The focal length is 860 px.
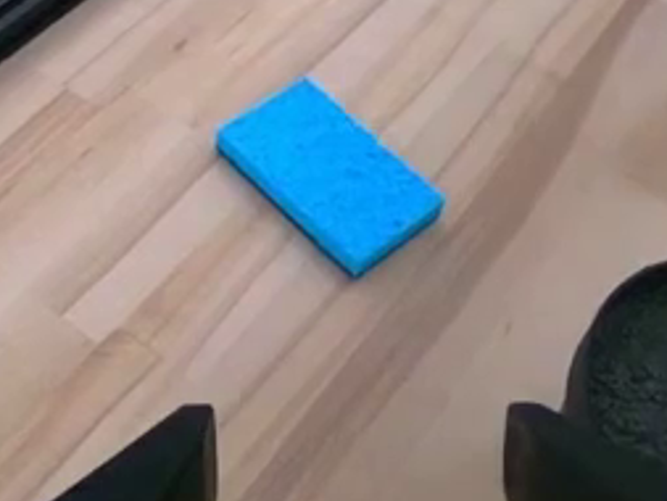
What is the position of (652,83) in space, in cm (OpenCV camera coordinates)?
(18.6, -9.8, 51.6)

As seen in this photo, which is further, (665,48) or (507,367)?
(665,48)

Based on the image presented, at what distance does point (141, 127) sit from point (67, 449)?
6.97 inches

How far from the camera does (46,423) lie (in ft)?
1.146

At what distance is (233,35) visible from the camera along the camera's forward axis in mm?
490

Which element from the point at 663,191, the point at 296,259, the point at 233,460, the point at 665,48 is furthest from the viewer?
the point at 665,48

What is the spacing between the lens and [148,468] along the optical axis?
83 mm

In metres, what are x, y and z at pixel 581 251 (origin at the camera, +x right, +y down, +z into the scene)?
(0.124, 0.001, 0.439)

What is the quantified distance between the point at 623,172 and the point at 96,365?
296 millimetres

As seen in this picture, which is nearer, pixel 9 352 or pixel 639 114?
pixel 9 352

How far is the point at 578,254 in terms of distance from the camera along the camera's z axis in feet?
1.441

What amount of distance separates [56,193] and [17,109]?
6.0 cm

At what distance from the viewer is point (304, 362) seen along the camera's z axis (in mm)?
383

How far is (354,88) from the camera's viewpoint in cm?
48.1

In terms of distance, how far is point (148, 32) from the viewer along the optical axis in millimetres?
482

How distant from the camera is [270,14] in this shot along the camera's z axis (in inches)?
19.83

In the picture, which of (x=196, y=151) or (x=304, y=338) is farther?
(x=196, y=151)

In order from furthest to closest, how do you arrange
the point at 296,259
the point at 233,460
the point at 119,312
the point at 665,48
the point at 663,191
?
the point at 665,48 → the point at 663,191 → the point at 296,259 → the point at 119,312 → the point at 233,460

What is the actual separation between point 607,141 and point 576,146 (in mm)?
20

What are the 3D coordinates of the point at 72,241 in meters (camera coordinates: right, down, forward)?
(-0.125, -0.004, 0.400)

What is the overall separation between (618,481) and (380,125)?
1.306ft

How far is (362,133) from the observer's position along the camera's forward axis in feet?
1.454

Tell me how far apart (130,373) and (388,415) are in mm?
115
